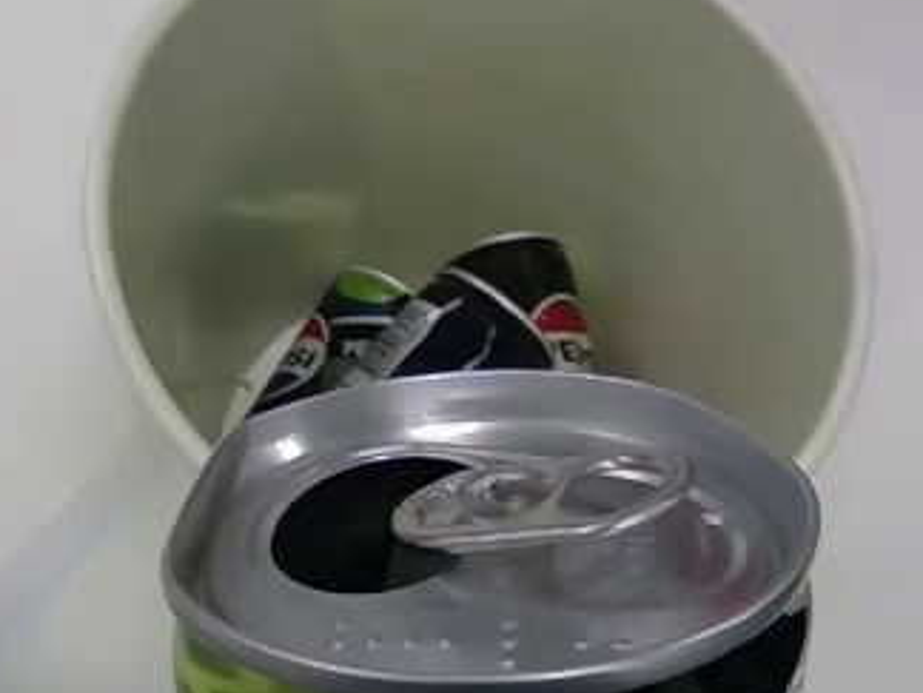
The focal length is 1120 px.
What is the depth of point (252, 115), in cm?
33.8
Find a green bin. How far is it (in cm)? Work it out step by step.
Location: (790, 135)
Endpoints: (95, 177), (844, 180)
Size in the image = √((844 − 95)² + (180 − 177)²) = 749 px
Real size ≈ 19.6 cm
Depth = focal length × real size / size in the image = 1120 × 19.6 / 749 = 29.3 cm
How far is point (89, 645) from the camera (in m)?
0.45
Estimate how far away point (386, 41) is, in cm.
34.9
